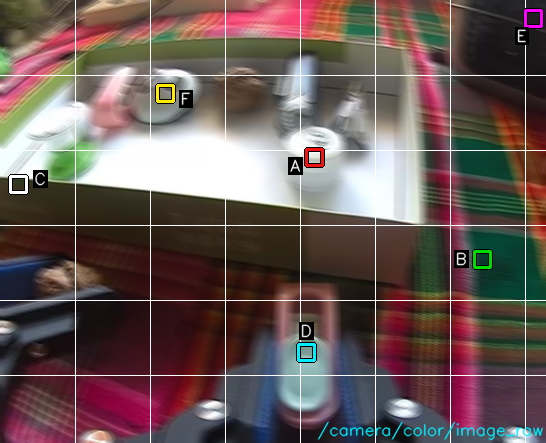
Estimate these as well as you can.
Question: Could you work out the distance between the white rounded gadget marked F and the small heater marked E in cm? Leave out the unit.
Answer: 24.0

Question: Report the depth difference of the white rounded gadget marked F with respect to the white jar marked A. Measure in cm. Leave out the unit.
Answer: 5.6

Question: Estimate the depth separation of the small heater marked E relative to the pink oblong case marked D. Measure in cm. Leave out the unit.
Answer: 7.3

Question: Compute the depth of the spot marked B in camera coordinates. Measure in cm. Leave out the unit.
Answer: 14.4

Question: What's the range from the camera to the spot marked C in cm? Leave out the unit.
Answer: 14.9

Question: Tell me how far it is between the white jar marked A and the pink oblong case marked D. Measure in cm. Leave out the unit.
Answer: 8.9

